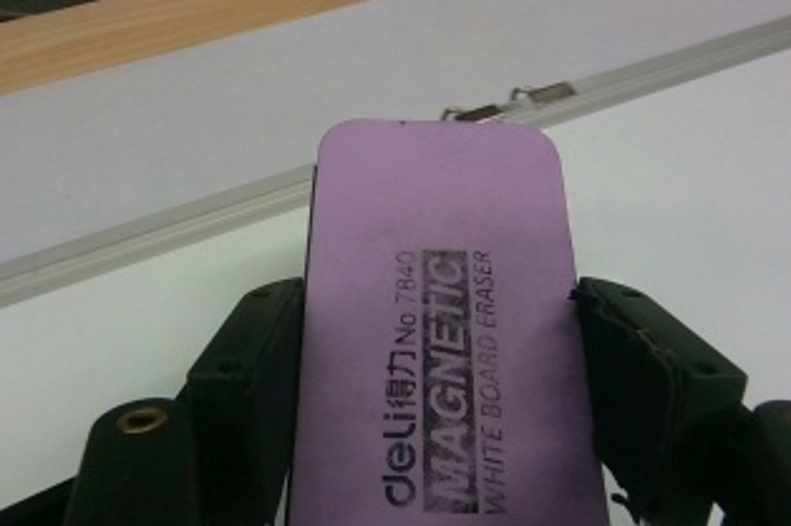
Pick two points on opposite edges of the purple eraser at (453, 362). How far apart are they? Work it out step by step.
Actual span ≈ 4.4 cm
Opposite edges: (303, 362), (583, 362)
Apparent span = 583 - 303 = 280 px
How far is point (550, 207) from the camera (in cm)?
9.8
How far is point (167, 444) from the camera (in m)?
0.061
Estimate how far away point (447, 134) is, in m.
0.104
